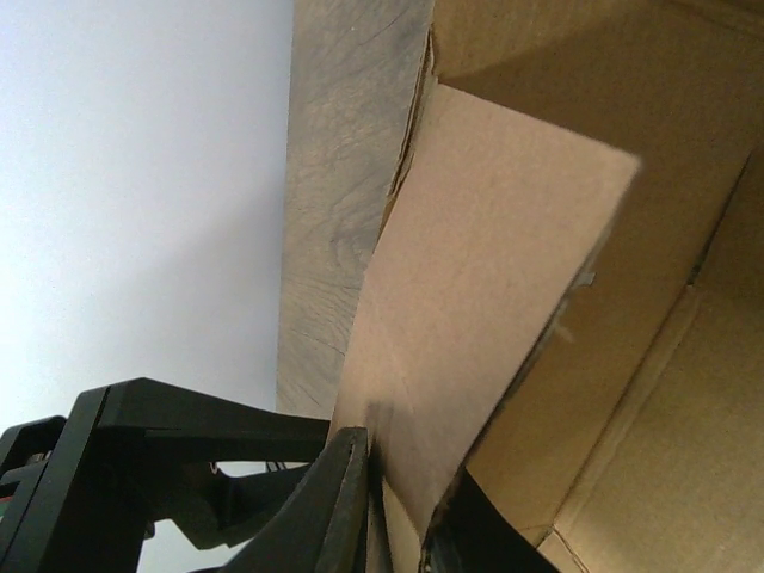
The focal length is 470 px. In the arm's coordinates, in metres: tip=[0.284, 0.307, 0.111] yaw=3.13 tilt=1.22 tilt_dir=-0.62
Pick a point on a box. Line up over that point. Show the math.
Box: at (566, 363)
Going straight down, the gripper lands at: (387, 454)
Gap right in the picture ≈ -0.025 m (measured in the arm's xy plane; from this camera angle, the point appears right of the landing spot)
Gap up in the picture ≈ 0.017 m
Picture right, in the arm's axes = (cos(yaw), sin(yaw)) = (cos(3.13), sin(3.13)) = (-1.000, 0.012)
Picture up, in the arm's axes = (-sin(yaw), cos(yaw)) = (-0.012, -1.000)
Move = gap right · picture right + gap up · picture up = -0.025 · (-1.000, 0.012) + 0.017 · (-0.012, -1.000) = (0.025, -0.017) m
New position = tip + move = (0.284, 0.307) + (0.025, -0.017) = (0.309, 0.290) m
Distance to move = √(0.025² + (-0.017)²) = 0.030 m
Lined up before moving (within 0.02 m)? 0.030 ≥ 0.02, so no
